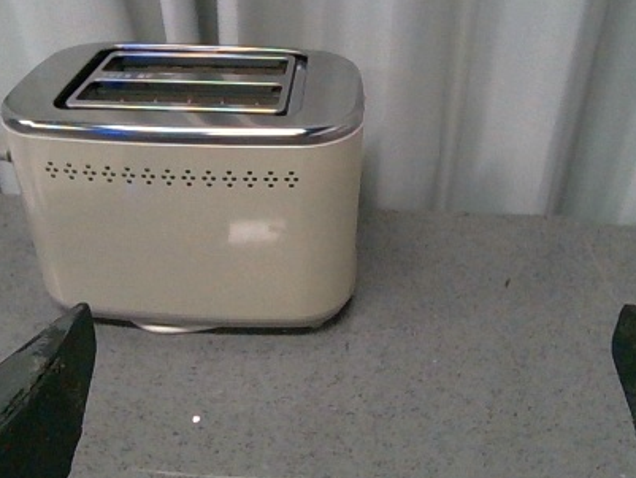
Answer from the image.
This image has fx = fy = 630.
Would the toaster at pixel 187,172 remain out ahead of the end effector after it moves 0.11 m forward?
Yes
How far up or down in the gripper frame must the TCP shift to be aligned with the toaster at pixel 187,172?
0.132 m down
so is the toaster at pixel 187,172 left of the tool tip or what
Yes
